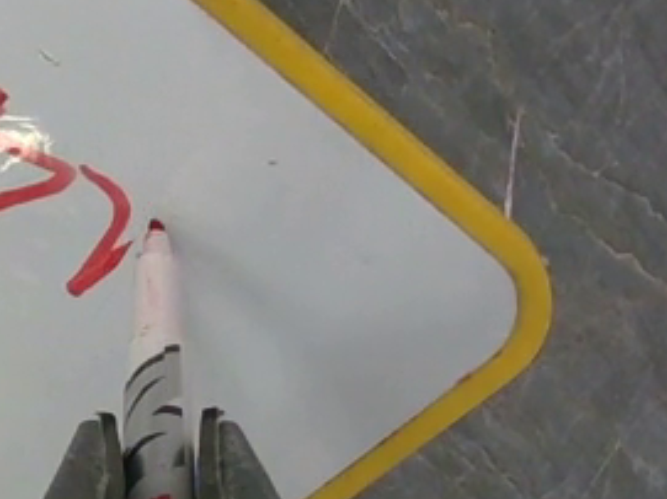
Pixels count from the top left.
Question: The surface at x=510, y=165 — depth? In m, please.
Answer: 0.392 metres.

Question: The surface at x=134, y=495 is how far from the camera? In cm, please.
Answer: 10.7 centimetres.

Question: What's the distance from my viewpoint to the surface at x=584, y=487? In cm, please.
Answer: 39.7 centimetres.

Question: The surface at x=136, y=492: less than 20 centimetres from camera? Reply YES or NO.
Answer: YES.

